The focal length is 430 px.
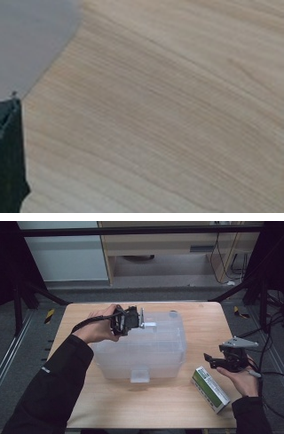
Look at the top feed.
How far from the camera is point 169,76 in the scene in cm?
26.4

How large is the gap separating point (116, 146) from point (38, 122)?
0.151 feet

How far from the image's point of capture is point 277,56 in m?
0.279

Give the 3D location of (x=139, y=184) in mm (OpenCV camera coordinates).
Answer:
(-1, 40, 223)

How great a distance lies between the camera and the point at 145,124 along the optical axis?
244 mm

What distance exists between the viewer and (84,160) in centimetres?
22.9

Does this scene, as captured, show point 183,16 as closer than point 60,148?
No

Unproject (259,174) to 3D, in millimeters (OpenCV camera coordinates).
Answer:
(61, 35, 231)

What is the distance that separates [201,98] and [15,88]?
10.8 cm

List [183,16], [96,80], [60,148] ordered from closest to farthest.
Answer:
[60,148], [96,80], [183,16]

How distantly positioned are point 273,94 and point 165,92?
64mm

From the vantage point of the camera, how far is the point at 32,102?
247 millimetres

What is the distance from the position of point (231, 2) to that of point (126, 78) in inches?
3.98

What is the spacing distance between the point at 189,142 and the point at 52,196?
0.079m

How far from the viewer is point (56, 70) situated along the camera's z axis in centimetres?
26.2

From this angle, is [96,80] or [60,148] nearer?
[60,148]

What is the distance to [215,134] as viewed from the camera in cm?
24.3

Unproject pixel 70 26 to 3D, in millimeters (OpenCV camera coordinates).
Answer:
(-45, -50, 271)

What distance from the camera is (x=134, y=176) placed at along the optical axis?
0.740ft

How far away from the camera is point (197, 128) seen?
0.802 feet

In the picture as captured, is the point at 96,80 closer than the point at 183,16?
Yes

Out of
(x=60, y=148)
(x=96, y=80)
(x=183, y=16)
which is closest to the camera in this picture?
(x=60, y=148)

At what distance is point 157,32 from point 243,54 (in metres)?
0.057
